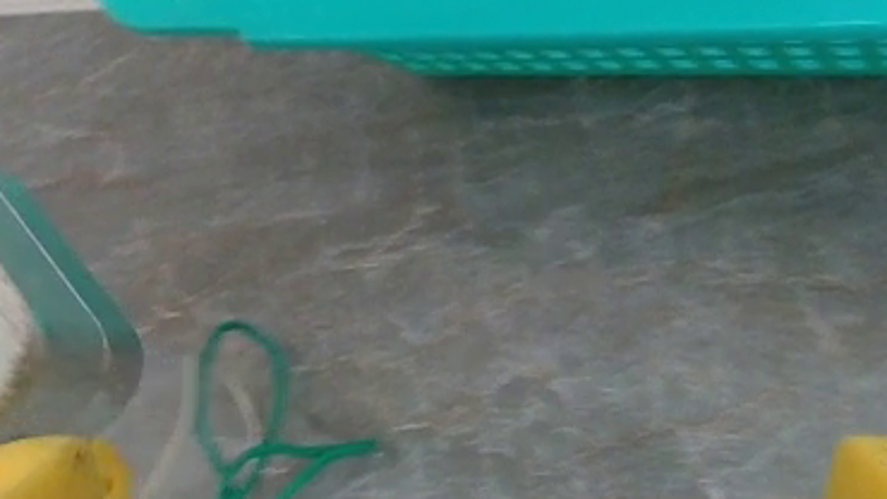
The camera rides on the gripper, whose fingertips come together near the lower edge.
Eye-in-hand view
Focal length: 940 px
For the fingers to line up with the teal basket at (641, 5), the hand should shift 3.2 cm right.
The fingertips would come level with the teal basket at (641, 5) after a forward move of 8.9 cm.
